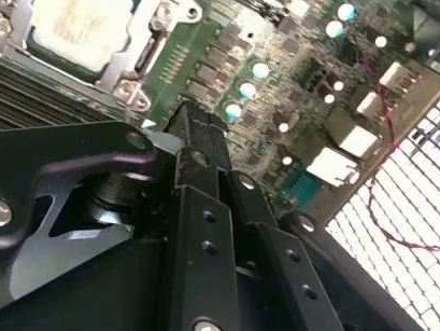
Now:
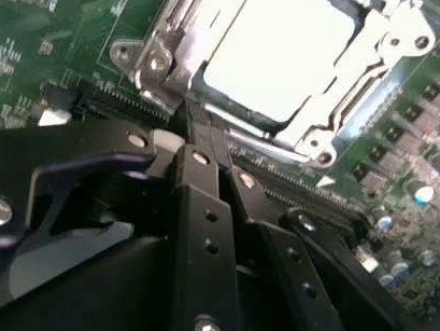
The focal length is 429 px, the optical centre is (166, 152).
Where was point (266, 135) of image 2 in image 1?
[87, 83]
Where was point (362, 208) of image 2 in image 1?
hidden
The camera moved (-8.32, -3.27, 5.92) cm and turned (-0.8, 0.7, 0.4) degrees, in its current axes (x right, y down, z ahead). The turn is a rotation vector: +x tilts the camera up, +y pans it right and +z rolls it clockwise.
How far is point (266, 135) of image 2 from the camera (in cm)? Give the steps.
In image 1: (87, 83)
Lens distortion: small
Corrected for the turn = (87, 83) rotated by (0.8, -0.7, -0.4) degrees = (81, 77)
Parallax in x = 81 - 266 = -185 px
Pixels from centre = 81 - 166 = -85 px
Depth = (focal length · move right - pixels from centre · move ahead) / parallax = (429 · (-8.32) - (-85) · 5.92) / (-185) = (-3569.28 - (-503.2)) / (-185) = -3066.08 / (-185) = 16.6 cm
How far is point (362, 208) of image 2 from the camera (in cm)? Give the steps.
In image 1: hidden, so can't triangulate
Estimated depth ≈ 19.4 cm
